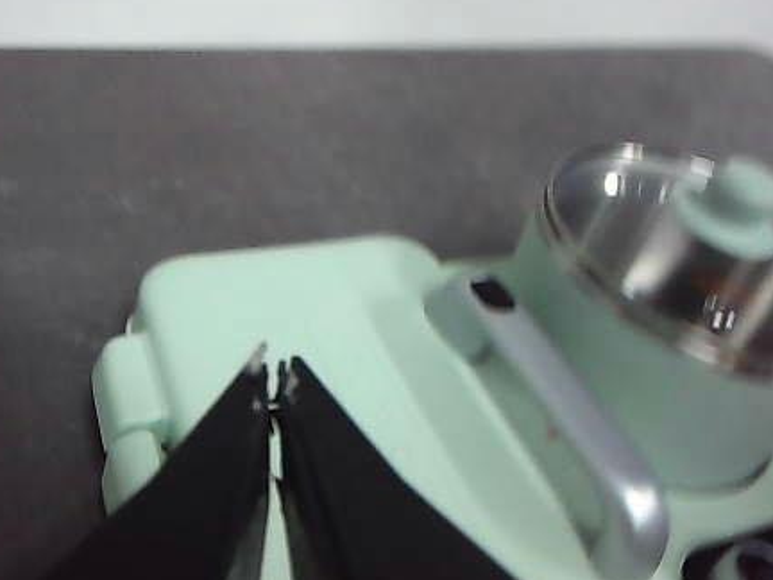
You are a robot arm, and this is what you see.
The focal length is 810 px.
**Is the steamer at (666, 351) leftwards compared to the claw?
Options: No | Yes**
No

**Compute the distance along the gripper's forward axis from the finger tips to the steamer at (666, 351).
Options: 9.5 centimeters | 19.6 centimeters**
19.6 centimeters

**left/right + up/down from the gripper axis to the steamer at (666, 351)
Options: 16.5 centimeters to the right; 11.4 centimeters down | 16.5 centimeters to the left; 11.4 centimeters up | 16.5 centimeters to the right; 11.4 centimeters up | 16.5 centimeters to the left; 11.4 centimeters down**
16.5 centimeters to the right; 11.4 centimeters down

